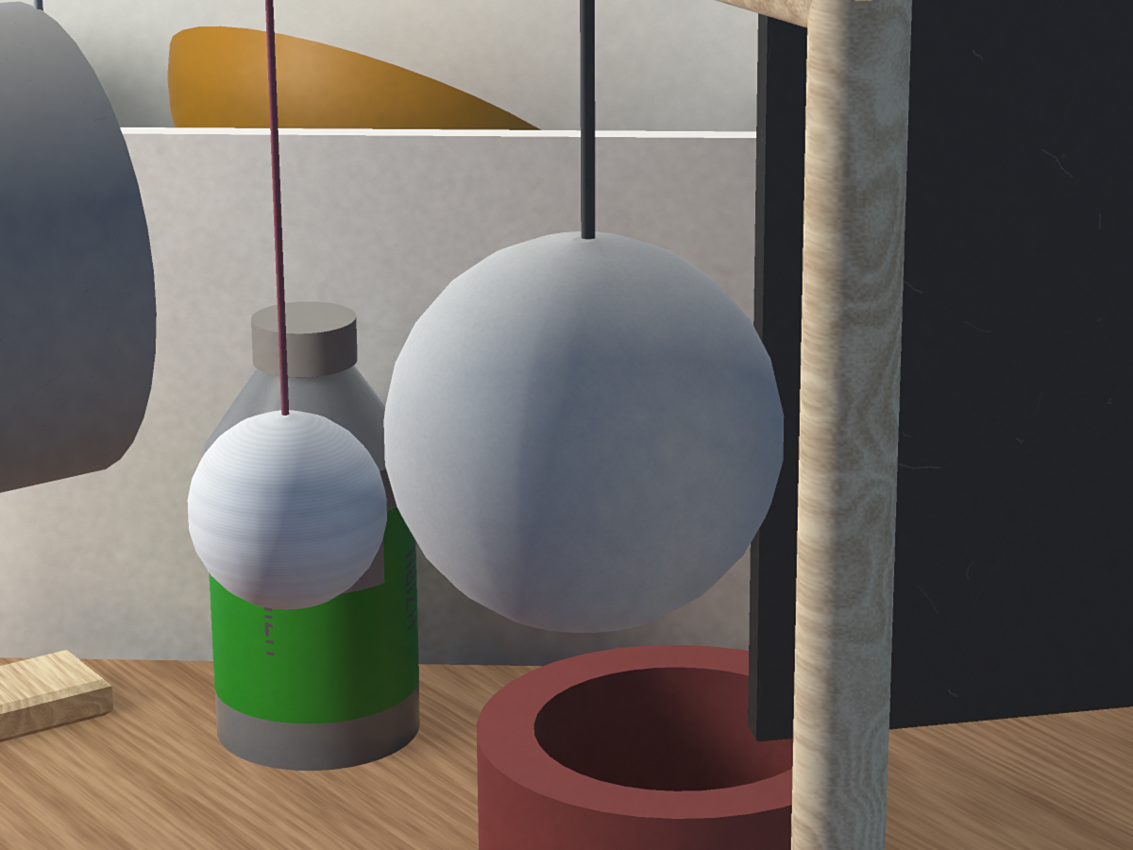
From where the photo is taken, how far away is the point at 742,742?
2.825 ft

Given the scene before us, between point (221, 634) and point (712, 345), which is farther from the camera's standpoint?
point (221, 634)

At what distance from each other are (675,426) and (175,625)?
20.09 inches

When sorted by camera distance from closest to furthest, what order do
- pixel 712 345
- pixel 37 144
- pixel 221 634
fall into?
1. pixel 712 345
2. pixel 37 144
3. pixel 221 634

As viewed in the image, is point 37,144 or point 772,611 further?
point 772,611

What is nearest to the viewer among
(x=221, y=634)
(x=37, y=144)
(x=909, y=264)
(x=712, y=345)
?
(x=712, y=345)

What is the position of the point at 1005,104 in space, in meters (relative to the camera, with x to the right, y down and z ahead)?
(0.099, -0.072, 0.704)

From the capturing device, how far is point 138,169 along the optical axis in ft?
3.049

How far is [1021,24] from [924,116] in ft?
0.097

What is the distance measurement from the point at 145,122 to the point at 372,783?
0.374 m

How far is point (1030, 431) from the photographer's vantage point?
732 mm

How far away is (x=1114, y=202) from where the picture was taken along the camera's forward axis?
71.7cm

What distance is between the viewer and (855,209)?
442mm

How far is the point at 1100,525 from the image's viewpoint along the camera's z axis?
0.744 meters

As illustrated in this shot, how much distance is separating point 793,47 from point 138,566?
36.1 centimetres

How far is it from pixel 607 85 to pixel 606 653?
14.12 inches

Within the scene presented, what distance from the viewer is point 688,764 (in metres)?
0.869

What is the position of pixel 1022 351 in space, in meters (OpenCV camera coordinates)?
(0.105, -0.017, 0.725)

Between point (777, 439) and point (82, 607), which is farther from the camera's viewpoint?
point (82, 607)

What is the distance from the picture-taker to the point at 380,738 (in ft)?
2.997

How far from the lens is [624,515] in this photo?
0.492 m

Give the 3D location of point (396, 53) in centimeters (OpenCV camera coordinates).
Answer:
(-6.4, -13.9, 117.2)
